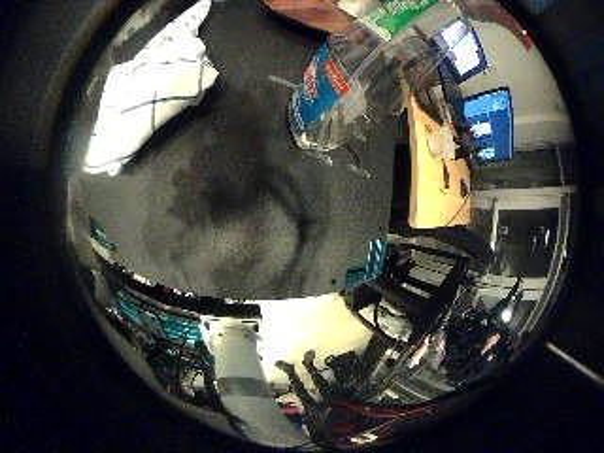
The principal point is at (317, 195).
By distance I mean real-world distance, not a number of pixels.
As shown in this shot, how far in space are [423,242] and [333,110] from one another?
229.5cm

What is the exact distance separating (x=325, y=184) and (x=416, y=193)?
0.314m

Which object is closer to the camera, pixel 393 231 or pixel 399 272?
pixel 393 231

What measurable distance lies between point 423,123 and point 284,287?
615mm

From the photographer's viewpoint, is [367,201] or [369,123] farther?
[367,201]

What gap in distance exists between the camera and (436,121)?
488mm

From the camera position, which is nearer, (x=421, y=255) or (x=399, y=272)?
(x=399, y=272)

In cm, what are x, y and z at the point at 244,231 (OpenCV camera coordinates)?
(-9.5, 4.7, 15.4)

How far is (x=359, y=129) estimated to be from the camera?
112 millimetres

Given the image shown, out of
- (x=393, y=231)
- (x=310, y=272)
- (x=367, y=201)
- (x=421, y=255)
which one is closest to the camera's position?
(x=310, y=272)

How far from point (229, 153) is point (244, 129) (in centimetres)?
3.7

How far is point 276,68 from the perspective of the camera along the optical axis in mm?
171

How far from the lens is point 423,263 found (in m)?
1.678

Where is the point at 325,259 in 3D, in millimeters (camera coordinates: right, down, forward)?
(4, 102, 201)

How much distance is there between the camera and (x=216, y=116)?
138 millimetres

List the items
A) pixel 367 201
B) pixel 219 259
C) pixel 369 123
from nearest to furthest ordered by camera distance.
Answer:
pixel 369 123 → pixel 219 259 → pixel 367 201

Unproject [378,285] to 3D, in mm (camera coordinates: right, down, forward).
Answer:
(349, 594, 756)

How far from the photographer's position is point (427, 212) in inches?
15.36

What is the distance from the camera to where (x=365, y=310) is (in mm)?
1240

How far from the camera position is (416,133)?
0.379 meters

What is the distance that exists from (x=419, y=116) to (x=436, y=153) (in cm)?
14.7

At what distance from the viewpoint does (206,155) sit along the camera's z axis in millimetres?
135

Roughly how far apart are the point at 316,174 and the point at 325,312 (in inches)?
61.54
